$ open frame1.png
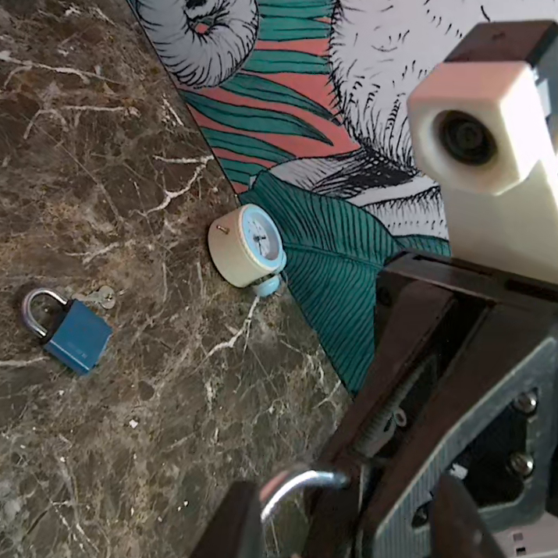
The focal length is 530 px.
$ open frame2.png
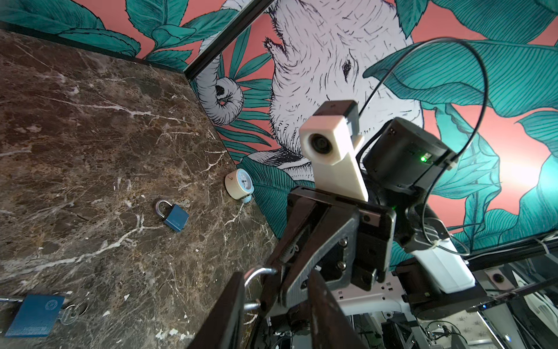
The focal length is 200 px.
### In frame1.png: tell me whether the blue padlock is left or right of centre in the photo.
left

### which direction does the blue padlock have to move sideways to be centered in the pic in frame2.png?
right

